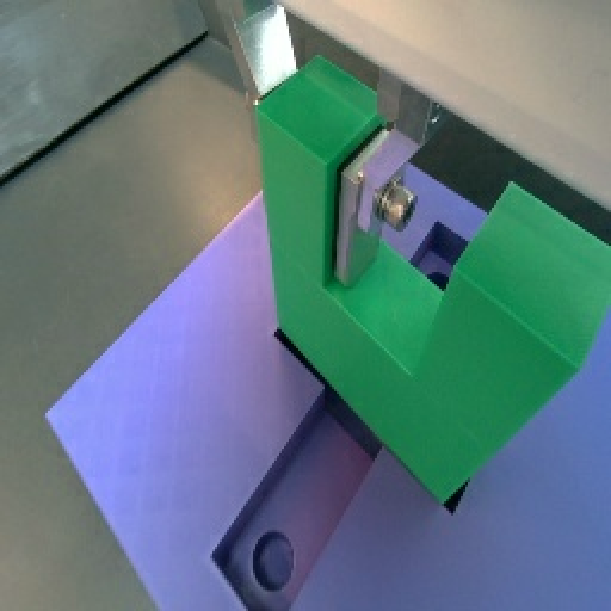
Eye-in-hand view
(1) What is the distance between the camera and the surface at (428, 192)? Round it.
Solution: 24 cm.
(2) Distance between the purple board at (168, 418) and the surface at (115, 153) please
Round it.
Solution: 25 cm.
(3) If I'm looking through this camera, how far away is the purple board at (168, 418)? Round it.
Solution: 18 cm.
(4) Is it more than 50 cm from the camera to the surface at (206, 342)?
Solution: No.
